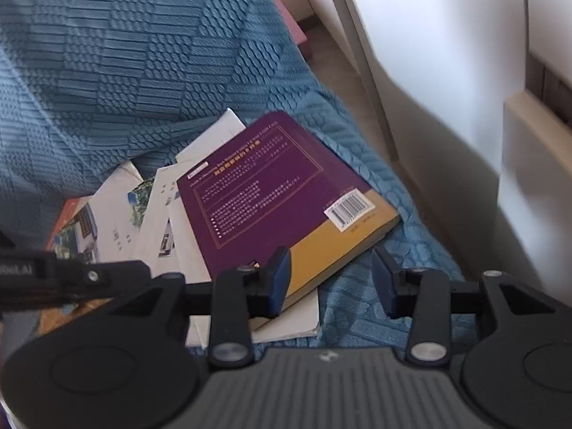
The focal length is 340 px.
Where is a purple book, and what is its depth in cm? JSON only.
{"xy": [273, 188], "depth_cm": 28.4}
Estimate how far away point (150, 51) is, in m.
0.324
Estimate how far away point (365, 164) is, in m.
0.267
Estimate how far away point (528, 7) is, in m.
0.123
